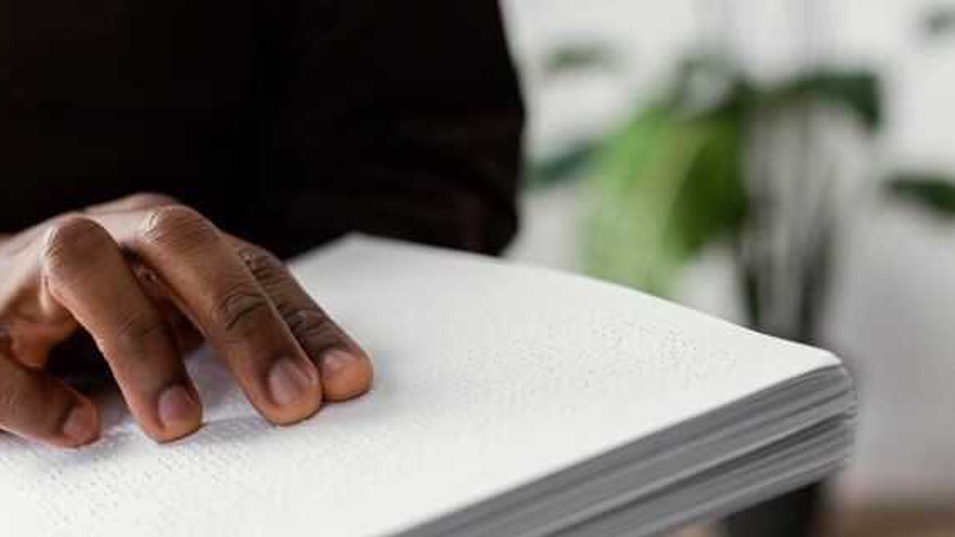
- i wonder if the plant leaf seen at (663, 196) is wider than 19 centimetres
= yes
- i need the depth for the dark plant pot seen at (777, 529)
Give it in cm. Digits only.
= 380.5
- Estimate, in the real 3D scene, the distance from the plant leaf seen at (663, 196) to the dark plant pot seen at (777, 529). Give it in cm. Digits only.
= 72.4
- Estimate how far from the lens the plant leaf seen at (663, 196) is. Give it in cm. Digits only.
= 343.3
